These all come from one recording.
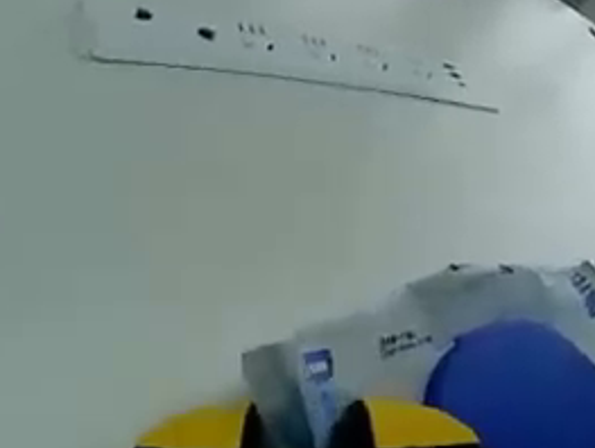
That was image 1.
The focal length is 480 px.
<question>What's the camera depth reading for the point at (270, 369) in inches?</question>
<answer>About 4 inches.</answer>
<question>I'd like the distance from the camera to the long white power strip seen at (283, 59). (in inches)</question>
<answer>About 10 inches.</answer>
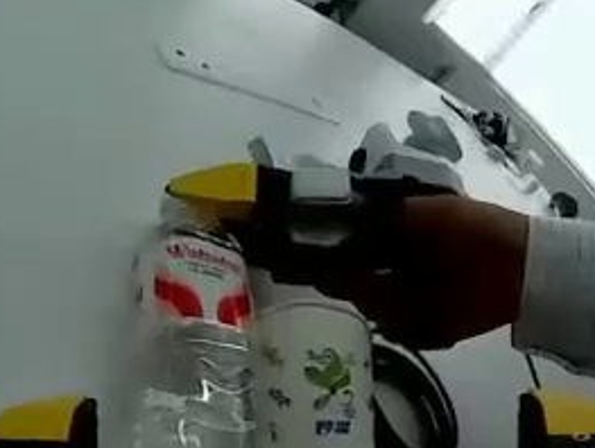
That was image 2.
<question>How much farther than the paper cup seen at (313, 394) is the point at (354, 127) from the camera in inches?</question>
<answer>About 19 inches.</answer>
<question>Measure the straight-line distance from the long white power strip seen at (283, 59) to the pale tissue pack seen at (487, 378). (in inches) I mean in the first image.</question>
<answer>About 7 inches.</answer>
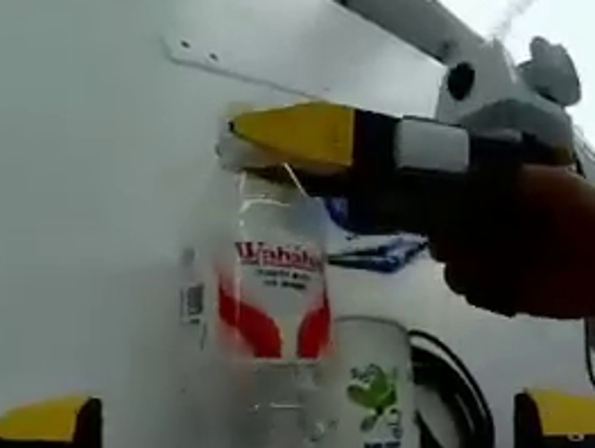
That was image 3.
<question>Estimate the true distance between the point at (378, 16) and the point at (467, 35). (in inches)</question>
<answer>About 26 inches.</answer>
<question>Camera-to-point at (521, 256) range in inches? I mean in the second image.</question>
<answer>About 10 inches.</answer>
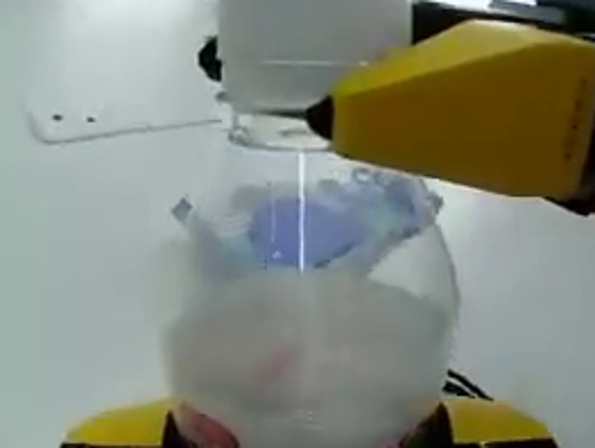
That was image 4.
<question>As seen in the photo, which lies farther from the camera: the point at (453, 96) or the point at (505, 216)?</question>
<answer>The point at (505, 216).</answer>
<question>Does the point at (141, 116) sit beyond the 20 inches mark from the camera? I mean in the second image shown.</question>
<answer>No.</answer>
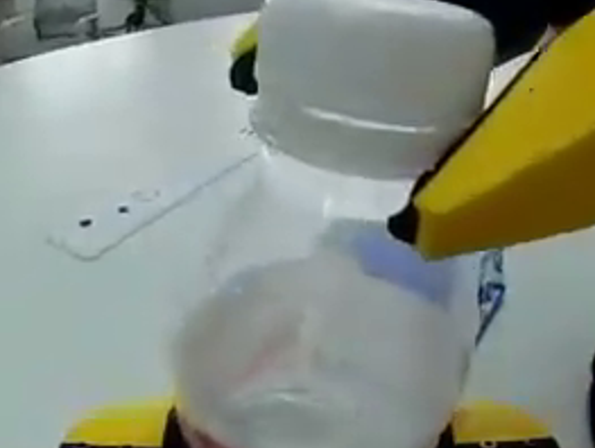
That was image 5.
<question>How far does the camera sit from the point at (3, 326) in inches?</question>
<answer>About 9 inches.</answer>
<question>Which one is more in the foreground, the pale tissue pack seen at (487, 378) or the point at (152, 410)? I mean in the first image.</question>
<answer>The point at (152, 410).</answer>
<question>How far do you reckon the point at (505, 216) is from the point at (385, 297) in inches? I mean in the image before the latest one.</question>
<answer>About 27 inches.</answer>
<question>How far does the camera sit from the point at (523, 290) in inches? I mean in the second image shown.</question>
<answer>About 10 inches.</answer>
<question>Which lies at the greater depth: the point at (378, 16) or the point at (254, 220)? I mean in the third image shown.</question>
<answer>The point at (378, 16).</answer>
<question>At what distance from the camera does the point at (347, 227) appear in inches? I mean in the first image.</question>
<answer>About 8 inches.</answer>
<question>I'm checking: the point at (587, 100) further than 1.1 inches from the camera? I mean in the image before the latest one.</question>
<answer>Yes.</answer>
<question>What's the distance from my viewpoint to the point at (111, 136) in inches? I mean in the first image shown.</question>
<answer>About 6 inches.</answer>
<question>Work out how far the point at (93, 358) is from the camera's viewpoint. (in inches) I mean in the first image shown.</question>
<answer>About 5 inches.</answer>
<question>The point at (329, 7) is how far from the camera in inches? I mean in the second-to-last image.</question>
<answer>About 3 inches.</answer>
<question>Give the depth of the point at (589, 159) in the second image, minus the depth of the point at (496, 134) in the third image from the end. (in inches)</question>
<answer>78 inches.</answer>
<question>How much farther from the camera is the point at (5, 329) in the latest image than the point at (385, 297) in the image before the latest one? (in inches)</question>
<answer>6 inches.</answer>
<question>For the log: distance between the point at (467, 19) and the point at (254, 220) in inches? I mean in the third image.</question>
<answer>About 115 inches.</answer>
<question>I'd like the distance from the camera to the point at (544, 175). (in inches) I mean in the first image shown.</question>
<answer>About 12 inches.</answer>
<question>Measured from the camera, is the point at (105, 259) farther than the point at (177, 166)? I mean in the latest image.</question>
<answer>No.</answer>
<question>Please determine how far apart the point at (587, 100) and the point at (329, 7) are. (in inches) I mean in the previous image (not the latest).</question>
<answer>About 2 inches.</answer>
